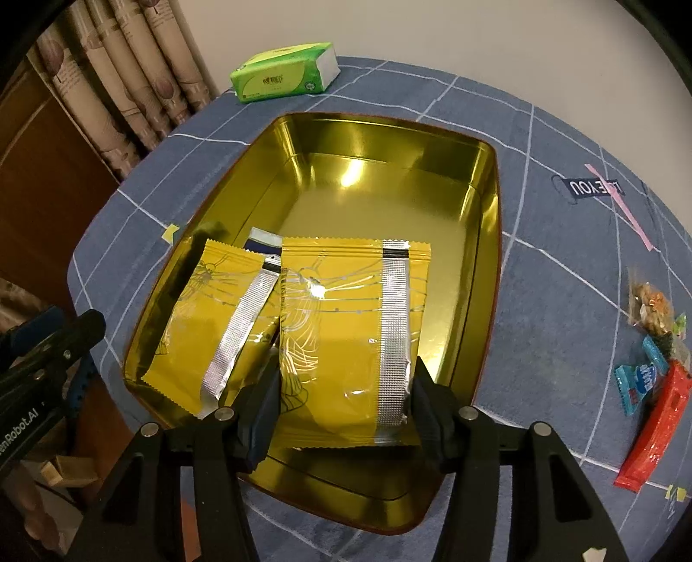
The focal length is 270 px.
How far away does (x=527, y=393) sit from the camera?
12.8 centimetres

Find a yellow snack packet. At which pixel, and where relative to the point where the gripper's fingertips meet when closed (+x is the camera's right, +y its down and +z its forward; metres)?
[342, 329], offset (-0.002, -0.022, -0.018)

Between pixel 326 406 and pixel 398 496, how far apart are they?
78 mm

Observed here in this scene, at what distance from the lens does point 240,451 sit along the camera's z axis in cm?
6.4

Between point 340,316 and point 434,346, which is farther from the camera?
point 434,346

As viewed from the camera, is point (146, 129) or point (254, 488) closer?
point (254, 488)

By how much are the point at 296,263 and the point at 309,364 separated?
4.7cm

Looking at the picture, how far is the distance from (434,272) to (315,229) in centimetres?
8.9

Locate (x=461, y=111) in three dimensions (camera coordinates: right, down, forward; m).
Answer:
(0.139, -0.217, 0.240)

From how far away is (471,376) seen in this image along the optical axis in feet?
0.337

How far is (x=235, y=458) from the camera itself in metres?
0.062

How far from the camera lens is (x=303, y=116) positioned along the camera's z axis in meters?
0.183

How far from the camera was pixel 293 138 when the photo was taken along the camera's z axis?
20.4cm

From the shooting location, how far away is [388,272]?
0.119 meters

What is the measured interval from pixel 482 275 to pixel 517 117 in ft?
0.910

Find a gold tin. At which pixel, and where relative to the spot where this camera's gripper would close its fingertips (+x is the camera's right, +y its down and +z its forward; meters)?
(493, 242), offset (0.079, -0.064, -0.004)

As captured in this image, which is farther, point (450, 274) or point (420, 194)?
point (420, 194)

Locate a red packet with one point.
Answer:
(653, 432)

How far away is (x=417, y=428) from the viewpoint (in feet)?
0.300

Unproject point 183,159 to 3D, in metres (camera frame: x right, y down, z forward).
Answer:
(-0.209, -0.174, 0.268)
